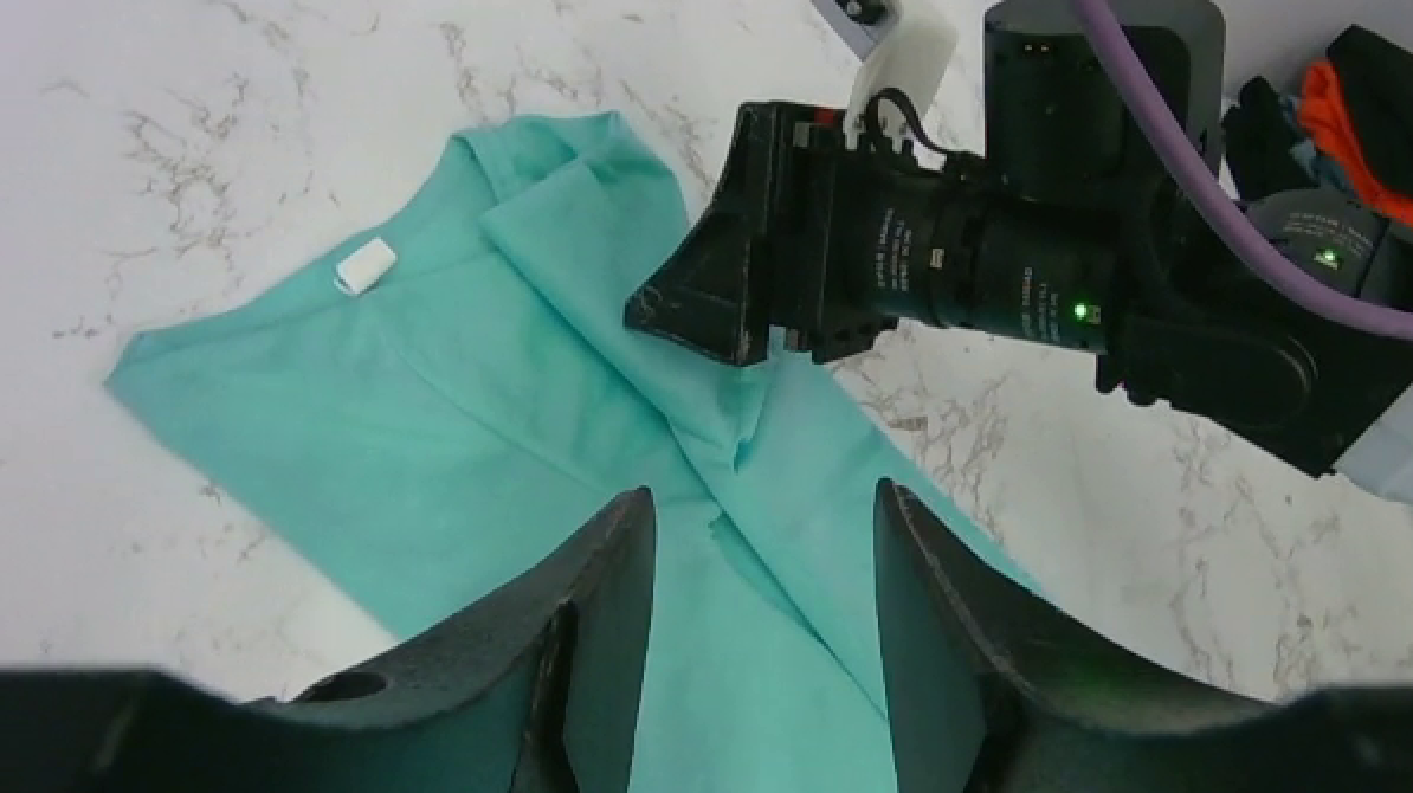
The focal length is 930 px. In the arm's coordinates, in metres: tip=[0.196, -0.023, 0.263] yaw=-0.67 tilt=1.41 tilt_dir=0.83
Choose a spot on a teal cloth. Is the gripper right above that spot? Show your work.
Teal cloth: at (422, 429)
Going straight down, the gripper lands at: (508, 746)
Error right in the image ≈ -0.053 m
Error up in the image ≈ 0.125 m
Image right, in the arm's axes = (cos(yaw), sin(yaw)) = (cos(-0.67), sin(-0.67)) = (0.784, -0.621)
Image up, in the arm's axes = (-sin(yaw), cos(yaw)) = (0.621, 0.784)
Move = error right * image right + error up * image up = -0.053 * (0.784, -0.621) + 0.125 * (0.621, 0.784) = (0.036, 0.131) m
Target = tip + move = (0.196, -0.023) + (0.036, 0.131) = (0.232, 0.108) m
Length of the move = sqrt(0.036^2 + 0.131^2) = 0.136 m
Lined up (within 0.02 m)? 0.136 >= 0.02, so no
